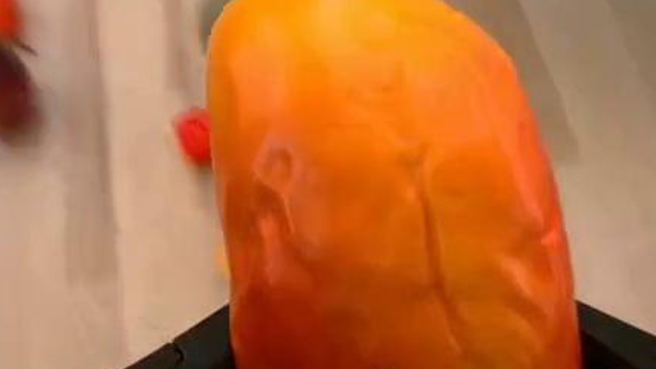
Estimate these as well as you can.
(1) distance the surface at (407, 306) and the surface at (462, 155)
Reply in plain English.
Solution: Roughly 20 mm in a straight line.
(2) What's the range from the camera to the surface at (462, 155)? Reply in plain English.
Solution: Looks like 63 mm.
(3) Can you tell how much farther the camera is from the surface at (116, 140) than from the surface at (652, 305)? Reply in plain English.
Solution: About 58 mm.
